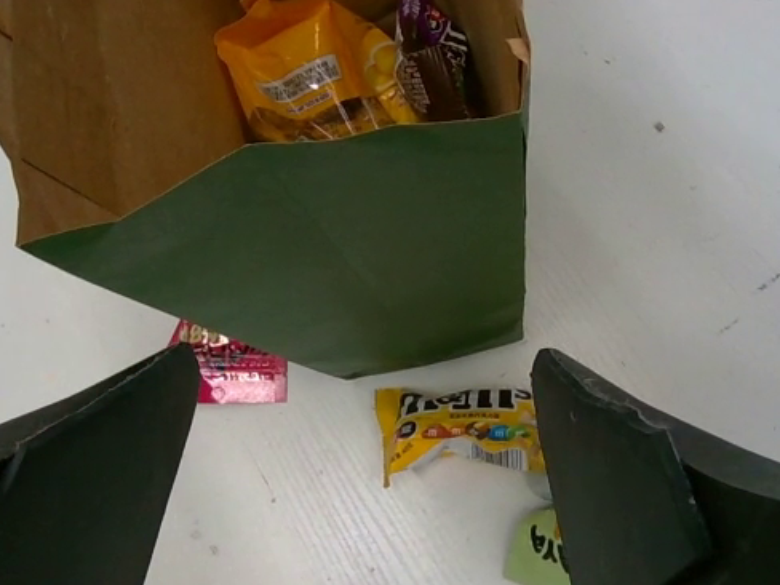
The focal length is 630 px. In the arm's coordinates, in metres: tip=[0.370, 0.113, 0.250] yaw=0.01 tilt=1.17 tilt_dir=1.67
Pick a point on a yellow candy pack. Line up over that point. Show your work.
Yellow candy pack: pixel (480, 424)
Where the gripper would land: (445, 421)
Gap right in the image ≈ 0.018 m
Gap up in the image ≈ -0.001 m
Image right, in the arm's axes = (cos(yaw), sin(yaw)) = (cos(0.01), sin(0.01)) = (1.000, 0.010)
Image up, in the arm's axes = (-sin(yaw), cos(yaw)) = (-0.010, 1.000)
Move = gap right × image right + gap up × image up = 0.018 × (1.000, 0.010) + (-0.001) × (-0.010, 1.000) = (0.018, -0.001) m
New position = tip + move = (0.370, 0.113) + (0.018, -0.001) = (0.388, 0.112) m
Length of the move = √(0.018² + (-0.001)²) = 0.018 m
Lined up already (within 0.02 m)? 0.018 < 0.02, so yes
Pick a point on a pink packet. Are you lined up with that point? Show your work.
Pink packet: pixel (242, 373)
Where the gripper would land: (445, 421)
Gap right in the image ≈ -0.135 m
Gap up in the image ≈ 0.034 m
Image right, in the arm's axes = (cos(yaw), sin(yaw)) = (cos(0.01), sin(0.01)) = (1.000, 0.010)
Image up, in the arm's axes = (-sin(yaw), cos(yaw)) = (-0.010, 1.000)
Move = gap right × image right + gap up × image up = -0.135 × (1.000, 0.010) + 0.034 × (-0.010, 1.000) = (-0.135, 0.033) m
New position = tip + move = (0.370, 0.113) + (-0.135, 0.033) = (0.235, 0.146) m
Length of the move = √((-0.135)² + 0.033²) = 0.139 m
Lined up (within 0.02 m)? 0.139 ≥ 0.02, so no
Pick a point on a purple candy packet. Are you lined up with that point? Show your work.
Purple candy packet: pixel (433, 99)
Where the gripper would land: (445, 421)
Gap right in the image ≈ 0.003 m
Gap up in the image ≈ 0.152 m
Image right, in the arm's axes = (cos(yaw), sin(yaw)) = (cos(0.01), sin(0.01)) = (1.000, 0.010)
Image up, in the arm's axes = (-sin(yaw), cos(yaw)) = (-0.010, 1.000)
Move = gap right × image right + gap up × image up = 0.003 × (1.000, 0.010) + 0.152 × (-0.010, 1.000) = (0.001, 0.152) m
New position = tip + move = (0.370, 0.113) + (0.001, 0.152) = (0.371, 0.265) m
Length of the move = √(0.001² + 0.152²) = 0.152 m
Lined up (within 0.02 m)? 0.152 ≥ 0.02, so no
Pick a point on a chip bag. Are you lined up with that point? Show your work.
Chip bag: pixel (310, 64)
Where the gripper would land: (445, 421)
Gap right in the image ≈ -0.058 m
Gap up in the image ≈ 0.173 m
Image right, in the arm's axes = (cos(yaw), sin(yaw)) = (cos(0.01), sin(0.01)) = (1.000, 0.010)
Image up, in the arm's axes = (-sin(yaw), cos(yaw)) = (-0.010, 1.000)
Move = gap right × image right + gap up × image up = -0.058 × (1.000, 0.010) + 0.173 × (-0.010, 1.000) = (-0.060, 0.172) m
New position = tip + move = (0.370, 0.113) + (-0.060, 0.172) = (0.310, 0.285) m
Length of the move = √((-0.060)² + 0.172²) = 0.182 m
Lined up (within 0.02 m)? 0.182 ≥ 0.02, so no
